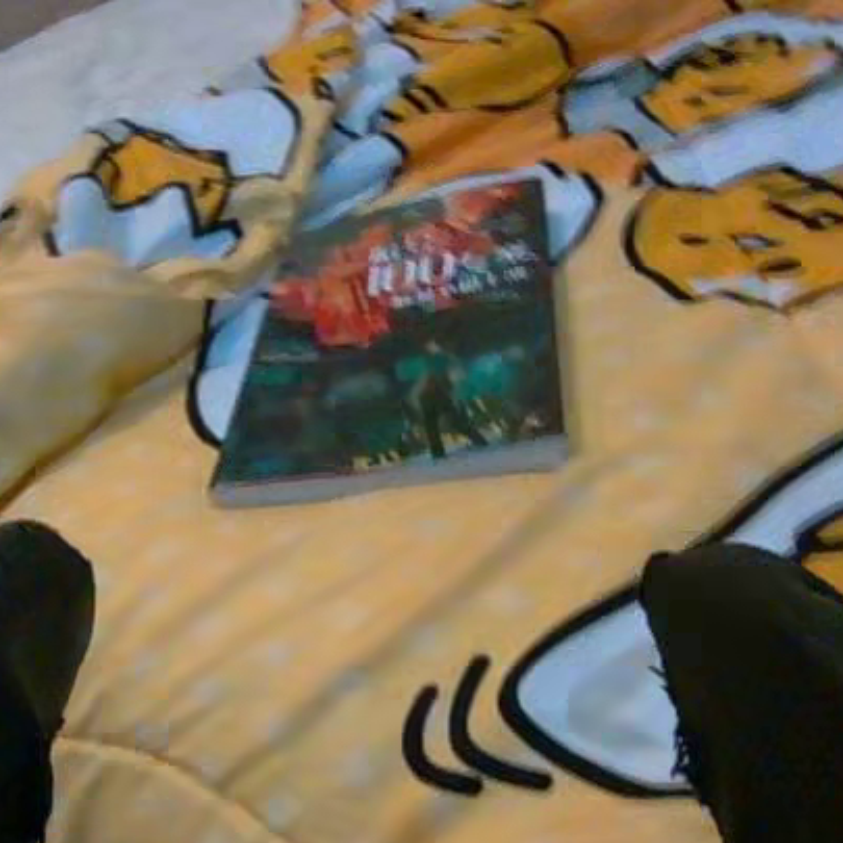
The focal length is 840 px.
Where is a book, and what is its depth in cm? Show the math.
Position in the image: (406, 363)
Edges: (252, 359), (554, 324)
Span in the image = √((554 − 252)² + (359 − 324)²) = 304 px
Real span ≈ 13.7 cm
Distance from the camera = focal length × real span ÷ span in the image = 840 × 13.7 ÷ 304 = 37.9 cm
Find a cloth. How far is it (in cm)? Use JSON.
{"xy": [388, 706], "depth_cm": 25.2}
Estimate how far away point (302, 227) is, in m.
0.481
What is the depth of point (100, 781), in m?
0.295
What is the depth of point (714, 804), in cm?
8.8
